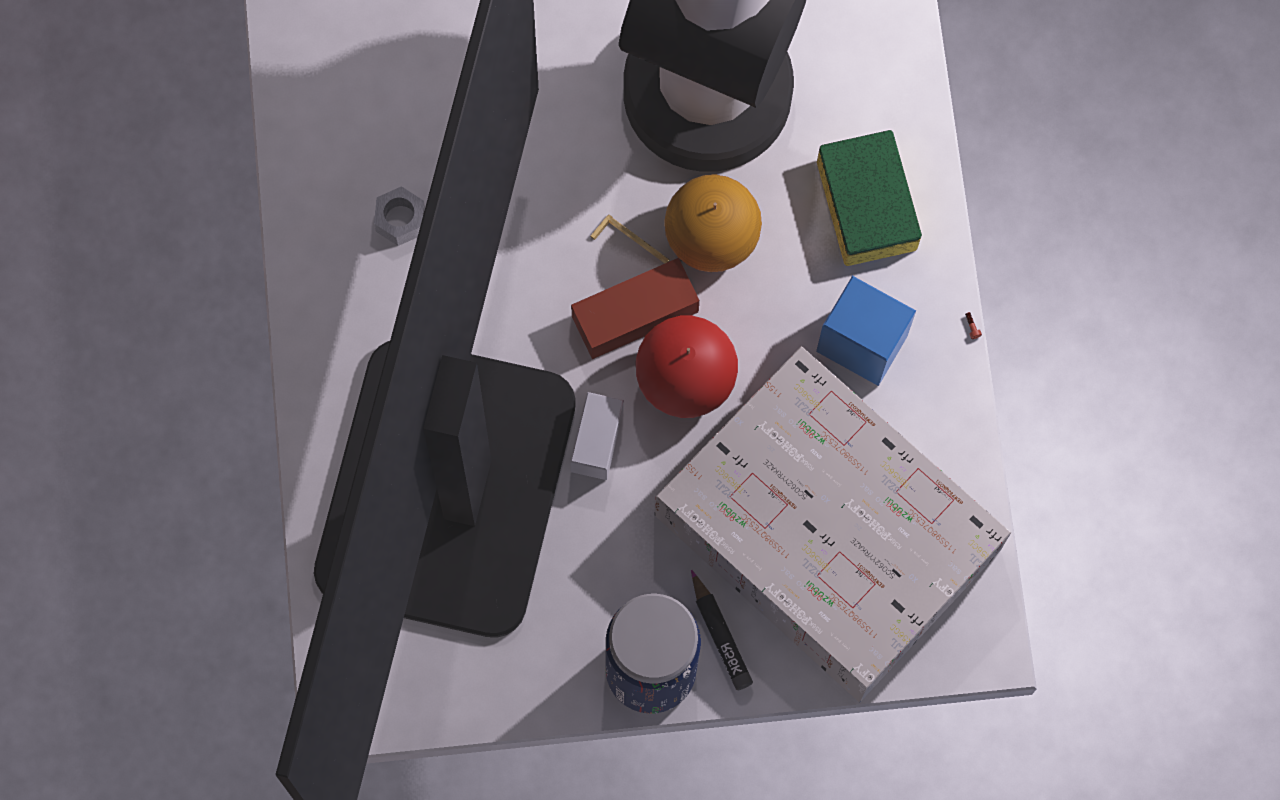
From the camera, how far is the block seen at (865, 330)?
1: 19.0 ft
2: 11.8 ft
3: 30.6 ft
4: 7.4 ft
-> 4
Compute the depth of the sponge seen at (868, 197) in camera coordinates.
1: 7.6 ft
2: 2.4 ft
3: 13.4 ft
4: 4.3 ft
-> 1
Kindly provide the distance between the sponge seen at (868, 197) and the monitor seen at (430, 442).
1: 1.6 ft
2: 0.8 ft
3: 0.2 ft
4: 0.4 ft
-> 1
What's the straight distance from the block seen at (865, 330) over to point (273, 587)?
1: 3.7 ft
2: 2.3 ft
-> 1
Camera distance of the nut seen at (395, 201)?
1: 4.3 ft
2: 7.7 ft
3: 23.9 ft
4: 13.5 ft
-> 2
